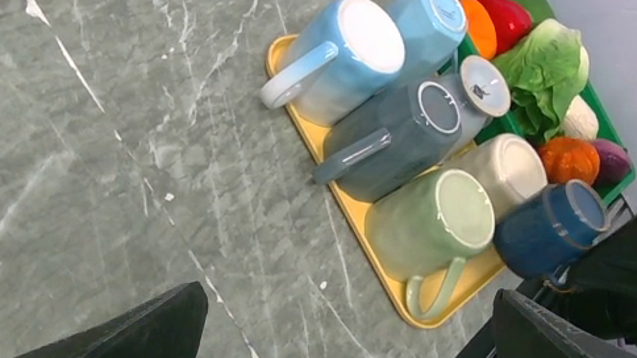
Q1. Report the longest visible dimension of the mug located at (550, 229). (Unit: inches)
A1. roughly 3.8 in

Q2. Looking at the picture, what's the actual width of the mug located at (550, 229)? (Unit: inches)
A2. roughly 2.4 in

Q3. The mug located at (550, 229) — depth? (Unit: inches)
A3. roughly 16.5 in

